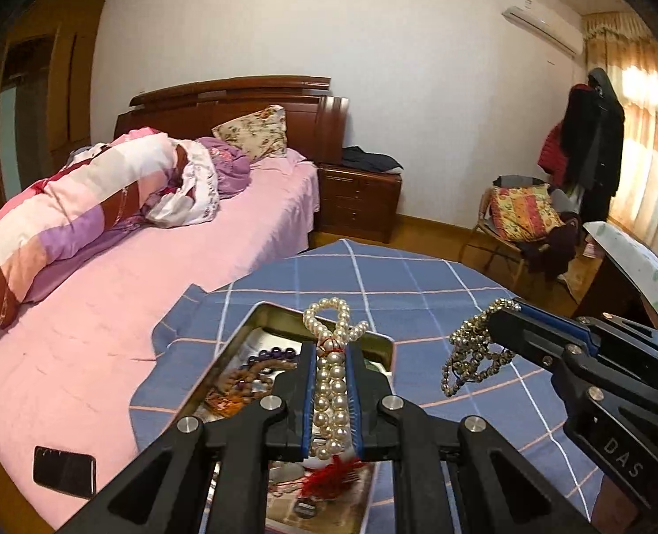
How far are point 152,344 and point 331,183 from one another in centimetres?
145.5

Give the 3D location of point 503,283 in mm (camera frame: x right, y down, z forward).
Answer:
(1150, 94, 1529)

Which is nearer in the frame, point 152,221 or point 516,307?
point 516,307

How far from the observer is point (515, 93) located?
1.443 m

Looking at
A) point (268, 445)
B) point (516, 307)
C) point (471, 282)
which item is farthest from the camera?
point (471, 282)

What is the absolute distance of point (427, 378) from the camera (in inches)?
10.63

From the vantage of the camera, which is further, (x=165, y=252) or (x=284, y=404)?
(x=165, y=252)

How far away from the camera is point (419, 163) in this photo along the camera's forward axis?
1897 millimetres

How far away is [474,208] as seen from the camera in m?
2.023

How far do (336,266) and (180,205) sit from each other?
0.670 metres

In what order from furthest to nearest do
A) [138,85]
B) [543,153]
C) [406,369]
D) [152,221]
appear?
1. [138,85]
2. [543,153]
3. [152,221]
4. [406,369]

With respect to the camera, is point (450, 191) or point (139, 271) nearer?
point (139, 271)

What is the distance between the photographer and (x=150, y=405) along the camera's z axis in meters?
0.191

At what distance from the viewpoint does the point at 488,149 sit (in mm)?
1749

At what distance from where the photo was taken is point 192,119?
1611 millimetres

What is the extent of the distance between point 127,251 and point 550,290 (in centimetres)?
253.2

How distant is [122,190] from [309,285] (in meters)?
0.703

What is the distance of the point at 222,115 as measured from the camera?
158.9 centimetres

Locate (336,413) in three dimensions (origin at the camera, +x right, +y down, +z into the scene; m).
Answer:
(0.003, 0.057, 0.096)

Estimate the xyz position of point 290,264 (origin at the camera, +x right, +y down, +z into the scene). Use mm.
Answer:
(-57, -3, 406)

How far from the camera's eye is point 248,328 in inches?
10.43

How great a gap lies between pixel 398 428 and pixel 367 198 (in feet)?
5.579

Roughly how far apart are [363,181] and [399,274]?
4.368 ft
